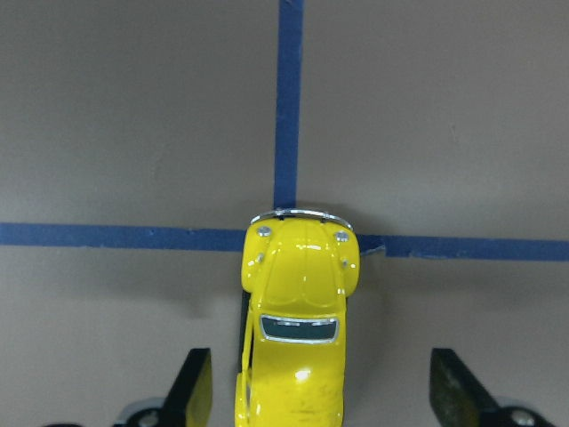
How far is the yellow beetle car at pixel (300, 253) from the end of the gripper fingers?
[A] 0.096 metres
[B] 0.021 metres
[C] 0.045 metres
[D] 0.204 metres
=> [C]
